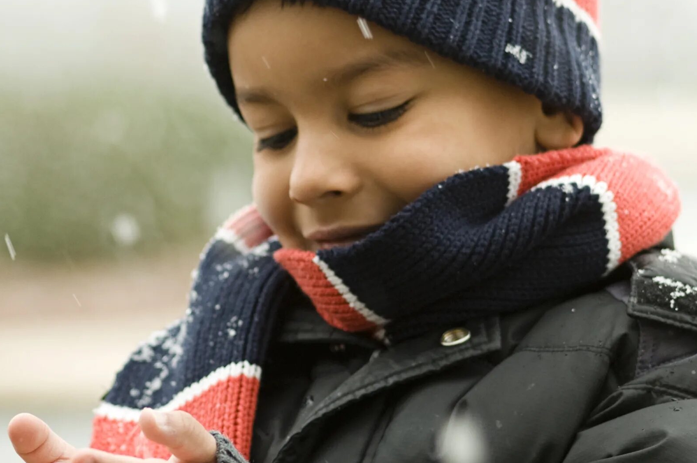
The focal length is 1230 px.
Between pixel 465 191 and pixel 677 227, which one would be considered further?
pixel 677 227

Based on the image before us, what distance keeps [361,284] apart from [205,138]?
8580 mm

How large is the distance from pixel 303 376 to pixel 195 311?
222 mm

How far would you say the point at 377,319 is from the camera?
1.58 meters

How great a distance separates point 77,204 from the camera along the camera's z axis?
31.2 feet

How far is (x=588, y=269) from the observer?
1.56 meters

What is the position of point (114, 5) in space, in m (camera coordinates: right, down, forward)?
(-2.12, -2.04, 10.95)

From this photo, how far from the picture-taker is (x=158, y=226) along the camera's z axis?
9.96 m

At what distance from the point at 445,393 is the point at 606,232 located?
0.98ft

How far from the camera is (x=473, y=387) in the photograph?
1.48 meters

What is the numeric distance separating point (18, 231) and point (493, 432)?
8527 millimetres

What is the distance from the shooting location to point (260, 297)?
1.74 metres

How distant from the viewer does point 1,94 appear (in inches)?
387

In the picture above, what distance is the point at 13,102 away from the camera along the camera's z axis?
9.74 m

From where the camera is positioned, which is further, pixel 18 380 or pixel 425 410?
pixel 18 380

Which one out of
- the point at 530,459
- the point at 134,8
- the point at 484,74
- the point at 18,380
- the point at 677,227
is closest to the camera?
the point at 530,459

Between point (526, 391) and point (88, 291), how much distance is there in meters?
8.53

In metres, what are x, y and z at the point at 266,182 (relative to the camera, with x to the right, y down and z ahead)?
(-0.11, -0.07, 1.70)

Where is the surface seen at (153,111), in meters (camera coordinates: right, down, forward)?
(-1.61, -0.98, 10.01)

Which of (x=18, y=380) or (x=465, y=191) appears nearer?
(x=465, y=191)

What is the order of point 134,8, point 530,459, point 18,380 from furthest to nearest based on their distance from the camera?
1. point 134,8
2. point 18,380
3. point 530,459

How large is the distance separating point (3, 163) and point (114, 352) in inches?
77.2

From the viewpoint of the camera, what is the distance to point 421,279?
1534 mm
